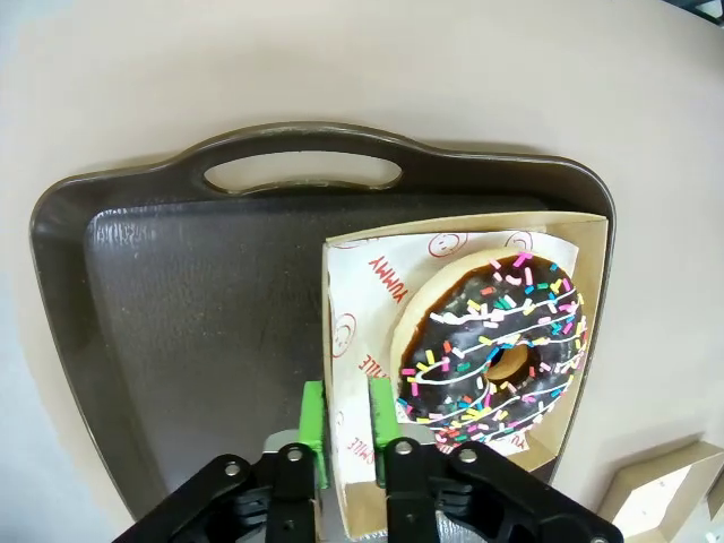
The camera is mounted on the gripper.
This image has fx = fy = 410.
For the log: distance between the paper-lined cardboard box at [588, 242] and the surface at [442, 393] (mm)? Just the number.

95

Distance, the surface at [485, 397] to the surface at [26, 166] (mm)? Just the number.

268

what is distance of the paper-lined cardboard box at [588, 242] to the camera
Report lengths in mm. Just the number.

167

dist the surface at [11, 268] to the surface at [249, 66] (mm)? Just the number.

194

